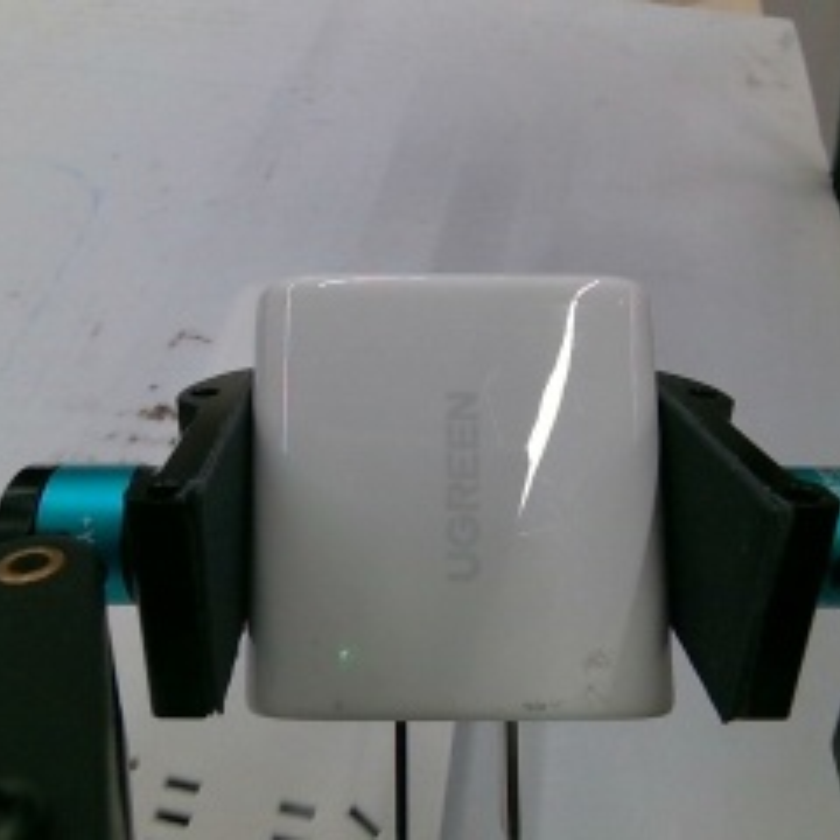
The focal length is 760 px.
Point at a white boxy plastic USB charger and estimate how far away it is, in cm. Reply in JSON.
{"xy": [463, 586], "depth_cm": 8.6}
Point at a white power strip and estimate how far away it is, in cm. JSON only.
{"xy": [246, 778], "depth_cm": 16.2}
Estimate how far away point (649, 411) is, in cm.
8.7
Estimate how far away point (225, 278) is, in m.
0.288
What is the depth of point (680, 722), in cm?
19.7
